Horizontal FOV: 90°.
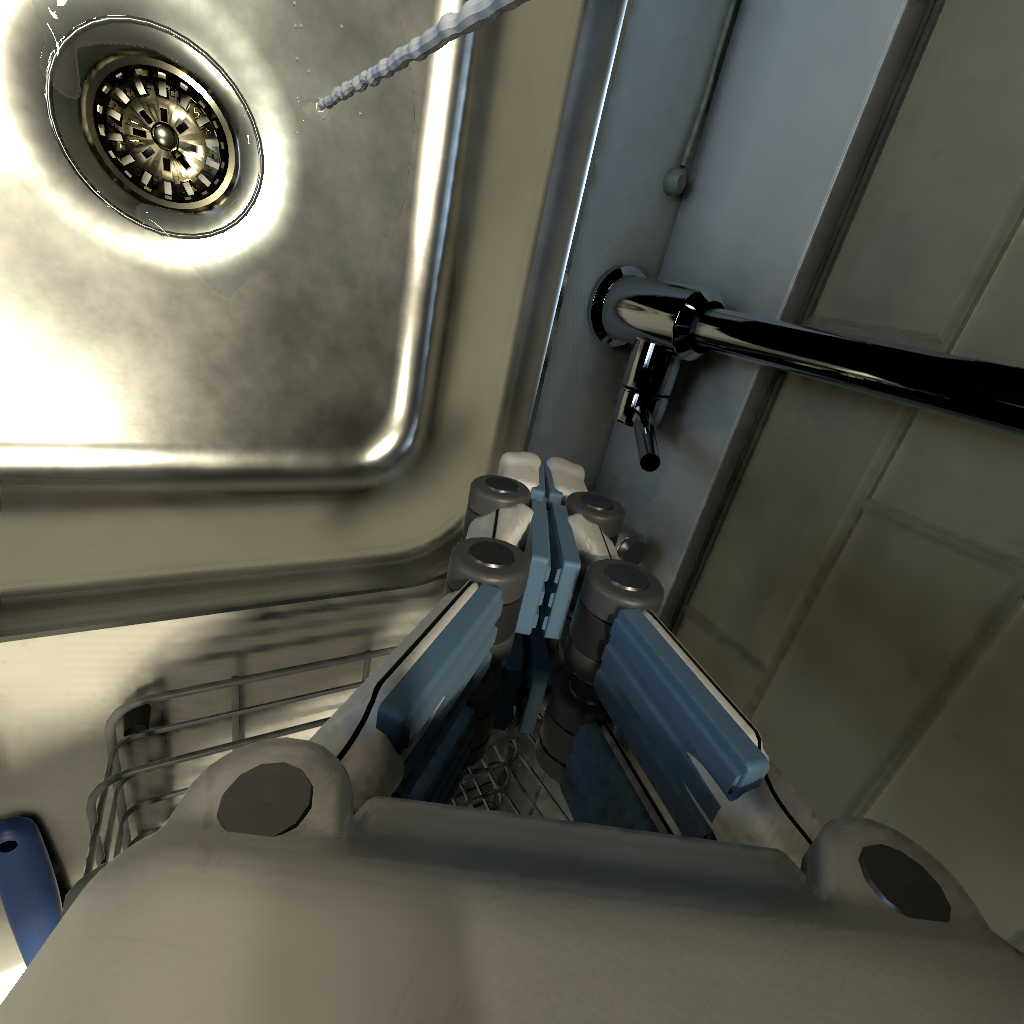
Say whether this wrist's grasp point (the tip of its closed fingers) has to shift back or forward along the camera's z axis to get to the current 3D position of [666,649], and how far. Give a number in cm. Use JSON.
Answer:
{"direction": "back", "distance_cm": 6.9}

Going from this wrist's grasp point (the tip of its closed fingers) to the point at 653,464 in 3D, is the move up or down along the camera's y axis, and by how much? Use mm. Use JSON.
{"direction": "up", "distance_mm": 35}

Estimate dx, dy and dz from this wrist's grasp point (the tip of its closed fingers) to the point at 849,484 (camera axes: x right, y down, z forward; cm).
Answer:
(18.4, -2.7, 13.8)

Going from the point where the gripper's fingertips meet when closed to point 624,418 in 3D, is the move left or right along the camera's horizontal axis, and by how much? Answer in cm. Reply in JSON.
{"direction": "right", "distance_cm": 7.0}

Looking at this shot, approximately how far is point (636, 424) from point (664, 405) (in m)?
0.045

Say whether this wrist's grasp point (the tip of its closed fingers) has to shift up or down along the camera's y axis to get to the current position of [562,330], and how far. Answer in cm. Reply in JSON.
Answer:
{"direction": "up", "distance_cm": 13.5}

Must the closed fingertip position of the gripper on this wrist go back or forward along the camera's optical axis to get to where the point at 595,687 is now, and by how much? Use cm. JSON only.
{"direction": "back", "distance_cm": 5.4}

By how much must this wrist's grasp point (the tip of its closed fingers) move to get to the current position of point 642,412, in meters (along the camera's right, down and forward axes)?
(0.077, -0.073, 0.170)

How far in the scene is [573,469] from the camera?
0.146 meters

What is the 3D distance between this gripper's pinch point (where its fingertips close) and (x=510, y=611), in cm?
5.7

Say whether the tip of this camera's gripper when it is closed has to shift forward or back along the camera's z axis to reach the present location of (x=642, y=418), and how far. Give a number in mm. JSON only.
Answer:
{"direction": "forward", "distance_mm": 159}

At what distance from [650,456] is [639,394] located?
9.1cm

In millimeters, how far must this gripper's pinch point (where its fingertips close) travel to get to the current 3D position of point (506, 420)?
253

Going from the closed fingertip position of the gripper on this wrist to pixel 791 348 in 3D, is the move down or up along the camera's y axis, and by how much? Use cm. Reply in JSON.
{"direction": "up", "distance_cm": 9.1}

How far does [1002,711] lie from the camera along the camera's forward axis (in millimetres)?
236

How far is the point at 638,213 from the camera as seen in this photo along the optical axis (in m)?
0.337

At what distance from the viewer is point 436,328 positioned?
0.455 m

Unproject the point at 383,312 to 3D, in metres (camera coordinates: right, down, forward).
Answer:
(-0.111, -0.172, 0.442)

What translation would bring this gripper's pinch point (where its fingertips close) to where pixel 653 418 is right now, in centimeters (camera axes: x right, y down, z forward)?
(8.8, -7.3, 18.8)

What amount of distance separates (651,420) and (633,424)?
0.011m
